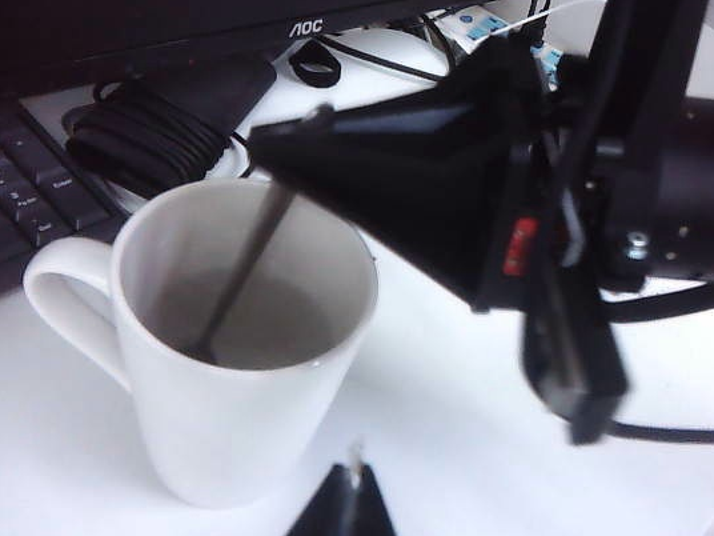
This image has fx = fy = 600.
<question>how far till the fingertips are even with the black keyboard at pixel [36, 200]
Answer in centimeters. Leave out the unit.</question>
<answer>20.5</answer>
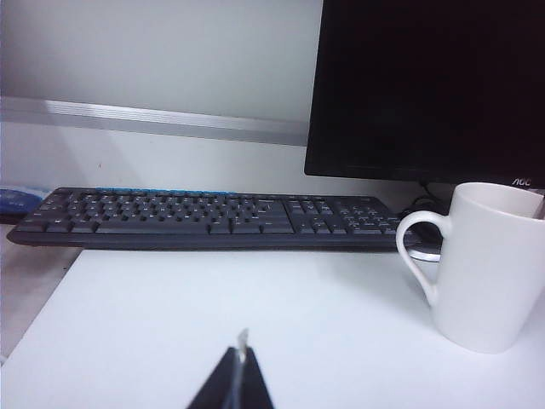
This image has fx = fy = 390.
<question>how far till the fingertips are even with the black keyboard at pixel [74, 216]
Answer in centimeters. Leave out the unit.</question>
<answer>28.6</answer>
